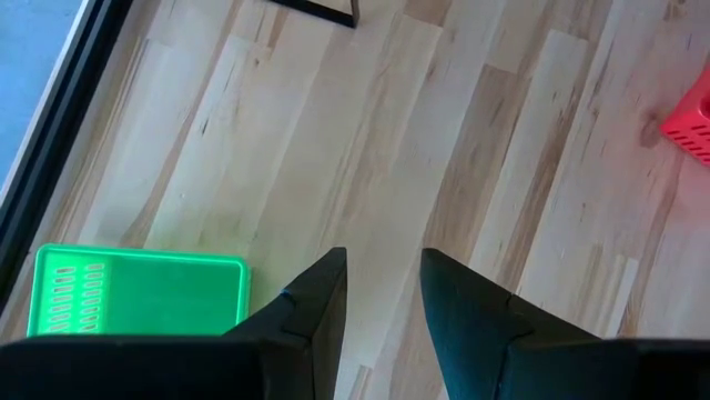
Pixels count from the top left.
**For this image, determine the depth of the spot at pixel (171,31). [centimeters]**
Somewhere near 32.3 centimeters.

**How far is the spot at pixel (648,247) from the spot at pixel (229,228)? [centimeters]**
That's roughly 35.4 centimeters.

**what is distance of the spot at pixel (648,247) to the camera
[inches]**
It's 11.6 inches away.

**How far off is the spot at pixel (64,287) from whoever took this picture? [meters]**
Roughly 0.271 meters from the viewpoint.

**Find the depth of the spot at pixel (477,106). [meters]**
Close to 0.309 meters.

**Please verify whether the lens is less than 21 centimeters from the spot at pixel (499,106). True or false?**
false

